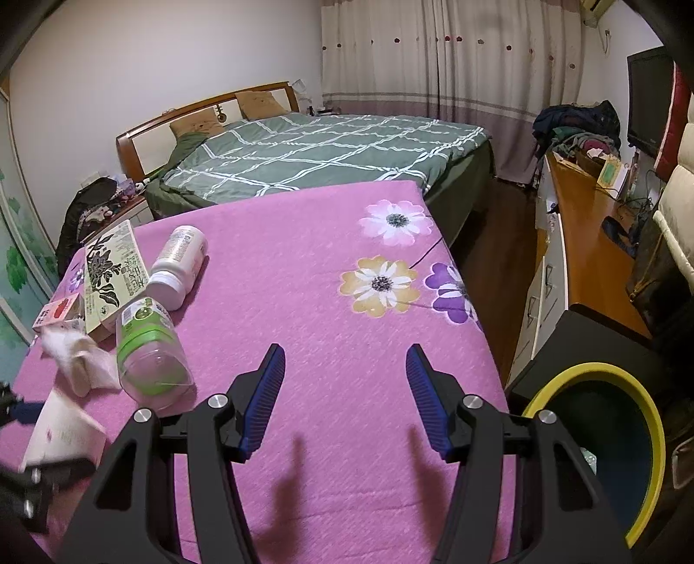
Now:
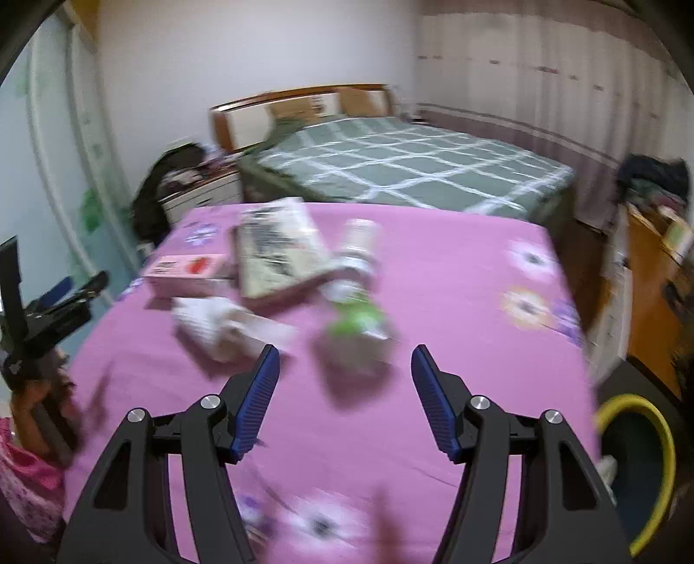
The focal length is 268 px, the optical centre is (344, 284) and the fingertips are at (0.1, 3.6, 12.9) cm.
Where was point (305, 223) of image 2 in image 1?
[131, 245]
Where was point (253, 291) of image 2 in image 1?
[93, 325]
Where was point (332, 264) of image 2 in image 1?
[147, 283]
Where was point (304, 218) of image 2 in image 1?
[131, 239]
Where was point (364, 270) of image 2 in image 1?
[166, 283]
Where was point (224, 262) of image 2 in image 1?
[78, 300]
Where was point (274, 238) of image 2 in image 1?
[106, 268]
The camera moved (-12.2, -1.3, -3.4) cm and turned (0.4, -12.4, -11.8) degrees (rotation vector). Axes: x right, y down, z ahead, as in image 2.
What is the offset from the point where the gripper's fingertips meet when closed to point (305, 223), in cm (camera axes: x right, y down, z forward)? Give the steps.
Match in image 1: (131, 245)
Lens distortion: too large to triangulate
Depth by eye ≈ 30.5 cm
Right of the camera ≈ -4.6 cm
Down from the camera ≈ -7.1 cm
Offset = (right, down, depth) − fingertips = (-4.6, -7.1, 30.5) − (0.1, 3.6, 12.9) = (-4.7, -10.7, 17.6) cm
Between the fingers? no
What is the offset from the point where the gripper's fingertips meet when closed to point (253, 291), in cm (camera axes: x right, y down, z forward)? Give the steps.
Match in image 1: (93, 325)
Lens distortion: too large to triangulate
Depth by eye ≈ 25.9 cm
Right of the camera ≈ -9.1 cm
Down from the camera ≈ 0.7 cm
Offset = (right, down, depth) − fingertips = (-9.1, 0.7, 25.9) − (0.1, 3.6, 12.9) = (-9.2, -2.9, 13.0) cm
Between the fingers? no
